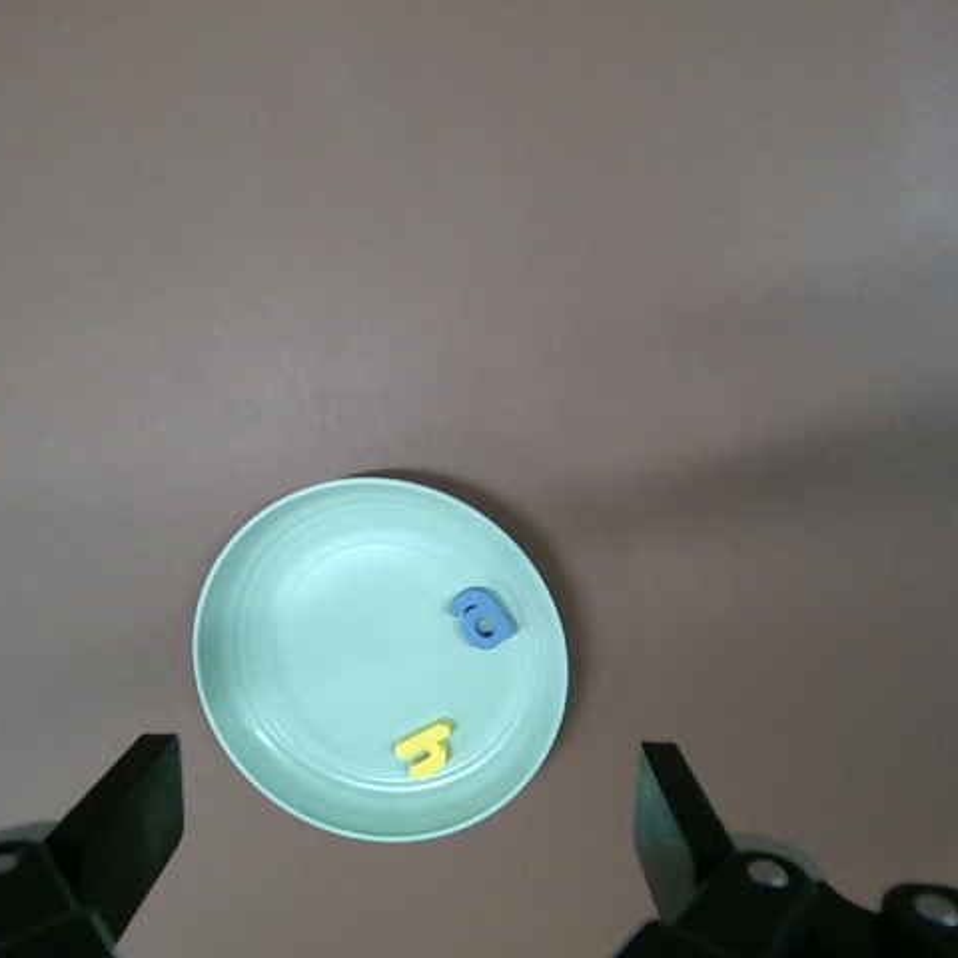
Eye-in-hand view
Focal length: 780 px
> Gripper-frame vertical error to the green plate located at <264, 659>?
down by 57 millimetres
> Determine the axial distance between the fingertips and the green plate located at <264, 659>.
263 millimetres
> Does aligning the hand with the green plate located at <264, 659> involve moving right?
no
